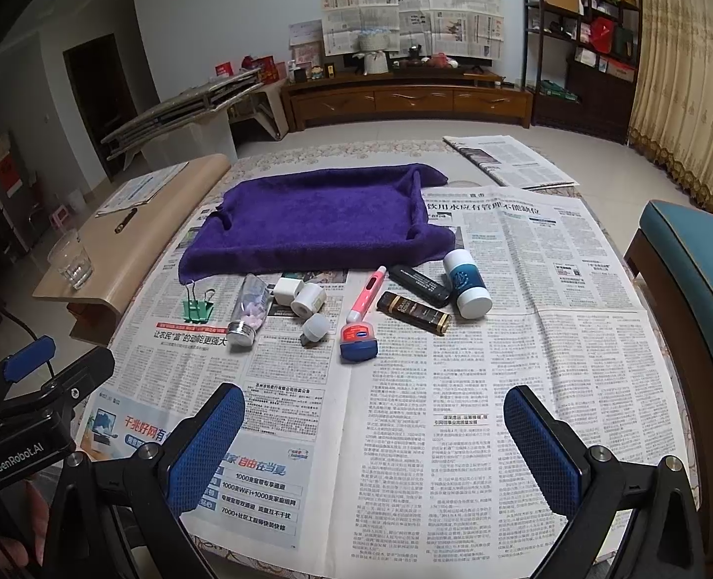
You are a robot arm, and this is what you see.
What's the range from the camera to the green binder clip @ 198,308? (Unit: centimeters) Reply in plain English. The depth is 37.4cm.
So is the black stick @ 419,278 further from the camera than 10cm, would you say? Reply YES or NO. YES
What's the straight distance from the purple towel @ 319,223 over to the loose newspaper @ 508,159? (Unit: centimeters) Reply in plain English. Looks like 42.8cm.
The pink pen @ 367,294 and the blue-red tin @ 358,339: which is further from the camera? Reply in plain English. The more distant is the pink pen.
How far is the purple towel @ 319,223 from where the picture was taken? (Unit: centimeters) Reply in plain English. It's about 45.2cm away.
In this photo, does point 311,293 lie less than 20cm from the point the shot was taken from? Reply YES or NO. NO
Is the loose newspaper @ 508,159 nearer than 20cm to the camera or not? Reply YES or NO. NO
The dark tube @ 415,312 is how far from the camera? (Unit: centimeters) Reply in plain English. About 31.2cm from the camera.
